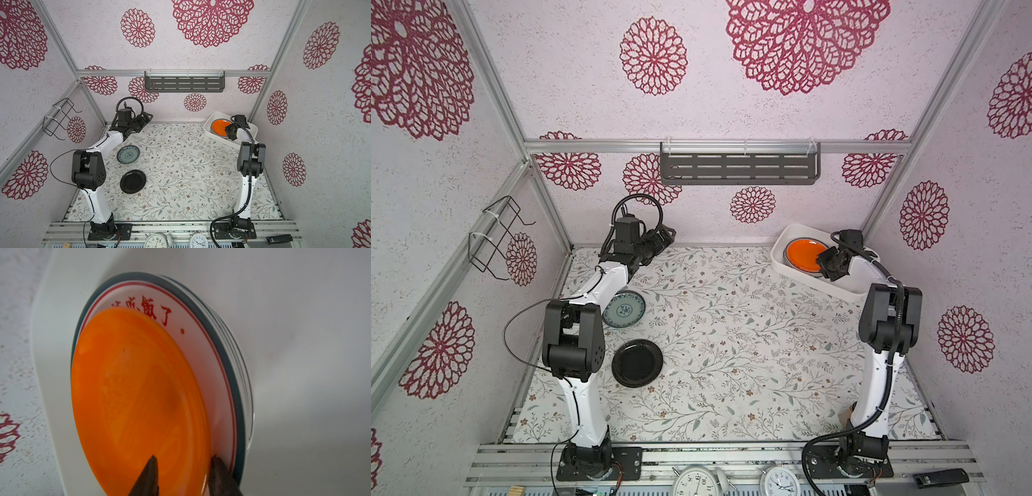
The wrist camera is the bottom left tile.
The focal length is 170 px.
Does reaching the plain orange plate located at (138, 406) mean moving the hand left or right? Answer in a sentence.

To line up with the plain orange plate located at (138, 406), the gripper must shift left.

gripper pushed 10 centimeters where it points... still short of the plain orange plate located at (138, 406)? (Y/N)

N.

